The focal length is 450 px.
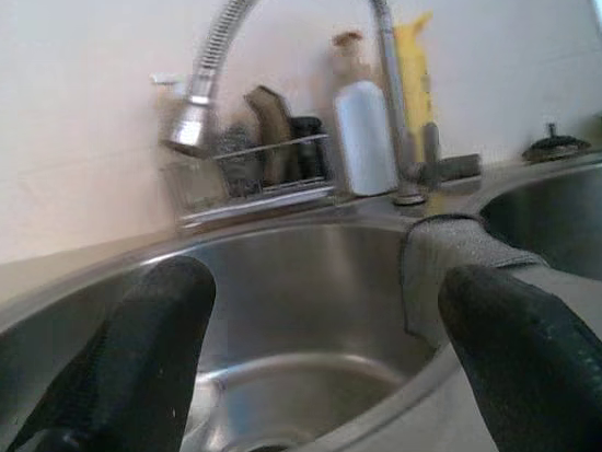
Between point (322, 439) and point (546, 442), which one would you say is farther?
point (322, 439)

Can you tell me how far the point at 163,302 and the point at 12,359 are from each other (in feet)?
1.232

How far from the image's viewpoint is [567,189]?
50.4 centimetres

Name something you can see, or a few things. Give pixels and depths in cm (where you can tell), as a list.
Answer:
- white bottle [367,129]: 53.0 cm
- wire rack [253,177]

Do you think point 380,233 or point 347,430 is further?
point 380,233

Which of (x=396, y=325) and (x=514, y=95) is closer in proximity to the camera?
(x=396, y=325)

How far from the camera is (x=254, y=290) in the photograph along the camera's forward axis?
0.524 metres

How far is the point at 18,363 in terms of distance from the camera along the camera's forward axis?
0.374 m

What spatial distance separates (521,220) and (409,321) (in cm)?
17.8

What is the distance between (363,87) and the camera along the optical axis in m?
0.526

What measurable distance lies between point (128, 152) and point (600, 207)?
1.913 ft

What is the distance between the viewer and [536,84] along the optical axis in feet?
1.912

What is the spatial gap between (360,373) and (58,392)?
476 mm

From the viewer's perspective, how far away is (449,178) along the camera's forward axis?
1.836ft

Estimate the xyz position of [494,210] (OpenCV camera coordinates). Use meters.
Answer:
(0.201, -0.016, 0.464)

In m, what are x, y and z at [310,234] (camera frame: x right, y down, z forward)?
(0.010, 0.010, 0.508)

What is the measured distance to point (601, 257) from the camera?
1.653ft

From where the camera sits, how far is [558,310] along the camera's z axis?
7.2cm
